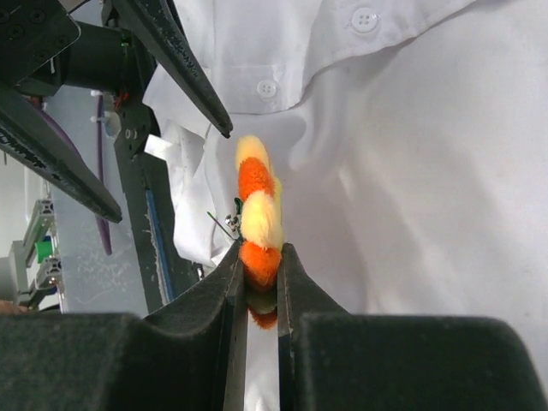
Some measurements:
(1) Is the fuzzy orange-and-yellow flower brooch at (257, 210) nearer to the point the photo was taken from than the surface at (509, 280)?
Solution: yes
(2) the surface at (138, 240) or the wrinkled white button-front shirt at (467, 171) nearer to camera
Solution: Comparing how far the surface at (138, 240) and the wrinkled white button-front shirt at (467, 171) are from the camera, the nearer is the wrinkled white button-front shirt at (467, 171).
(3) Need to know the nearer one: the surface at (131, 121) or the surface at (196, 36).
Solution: In this photo, of the surface at (131, 121) and the surface at (196, 36), the one closer to the camera is the surface at (196, 36).
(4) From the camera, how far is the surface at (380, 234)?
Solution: The surface at (380, 234) is at a depth of 17.7 cm.
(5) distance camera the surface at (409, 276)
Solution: The estimated depth of the surface at (409, 276) from the camera is 16.6 cm.
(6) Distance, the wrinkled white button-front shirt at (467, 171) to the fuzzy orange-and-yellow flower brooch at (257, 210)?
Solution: The segment joining the wrinkled white button-front shirt at (467, 171) and the fuzzy orange-and-yellow flower brooch at (257, 210) has a length of 8.9 cm.
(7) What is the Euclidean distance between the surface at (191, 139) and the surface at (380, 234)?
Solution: Between the surface at (191, 139) and the surface at (380, 234), the distance is 17.3 cm.
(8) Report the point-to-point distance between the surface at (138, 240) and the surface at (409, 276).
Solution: The 3D distance between the surface at (138, 240) and the surface at (409, 276) comes to 31.0 cm.
